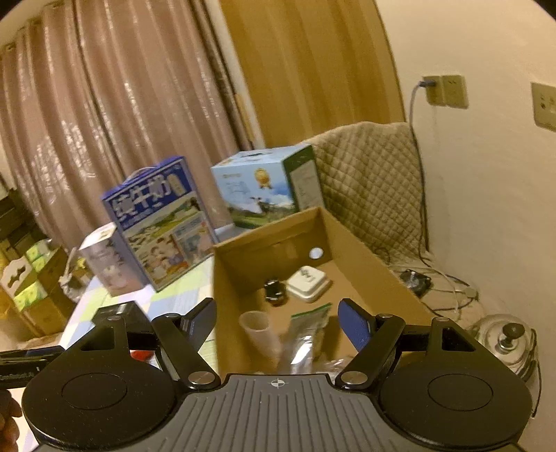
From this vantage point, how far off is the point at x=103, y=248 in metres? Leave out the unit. 0.579
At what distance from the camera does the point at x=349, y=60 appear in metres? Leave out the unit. 0.647
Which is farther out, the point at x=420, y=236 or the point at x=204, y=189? point at x=204, y=189
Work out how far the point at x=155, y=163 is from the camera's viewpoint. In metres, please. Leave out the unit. 1.443
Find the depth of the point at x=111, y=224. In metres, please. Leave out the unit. 0.630
